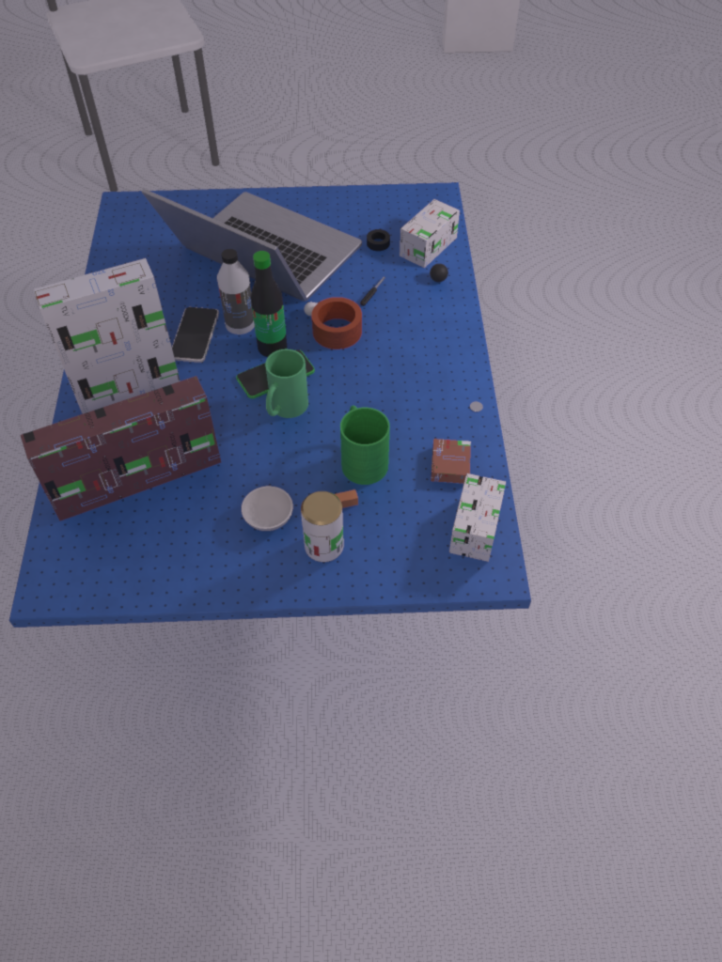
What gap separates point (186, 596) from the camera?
1423mm

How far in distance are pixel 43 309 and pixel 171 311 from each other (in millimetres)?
416

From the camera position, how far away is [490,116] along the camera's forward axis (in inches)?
131.88

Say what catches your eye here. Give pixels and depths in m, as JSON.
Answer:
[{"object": "bottle", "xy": [267, 307], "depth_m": 1.628}]

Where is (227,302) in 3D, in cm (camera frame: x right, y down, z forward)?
(-26.2, -35.3, 170.7)

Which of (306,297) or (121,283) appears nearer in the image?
(121,283)

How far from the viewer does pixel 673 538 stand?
2.226m

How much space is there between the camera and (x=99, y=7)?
2928mm

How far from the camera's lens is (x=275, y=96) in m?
3.439

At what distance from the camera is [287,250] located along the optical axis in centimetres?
190.9

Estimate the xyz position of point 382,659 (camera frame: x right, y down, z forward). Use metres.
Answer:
(0.050, 0.418, 2.034)

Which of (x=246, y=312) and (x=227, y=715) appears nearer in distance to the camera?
(x=246, y=312)

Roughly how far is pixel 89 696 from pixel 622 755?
1202 millimetres

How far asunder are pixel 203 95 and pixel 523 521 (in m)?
1.846

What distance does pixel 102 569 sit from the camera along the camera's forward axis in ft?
4.764

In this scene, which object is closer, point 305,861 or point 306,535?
point 306,535

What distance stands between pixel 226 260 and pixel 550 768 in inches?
49.70

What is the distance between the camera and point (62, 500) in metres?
1.470
